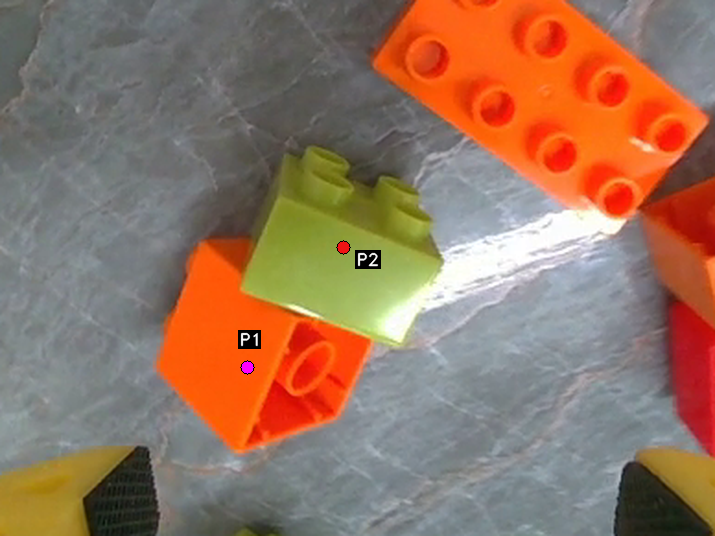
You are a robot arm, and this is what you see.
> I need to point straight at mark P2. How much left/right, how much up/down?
Left 0.7cm; up 1.2cm
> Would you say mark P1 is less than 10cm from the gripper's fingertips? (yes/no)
Yes
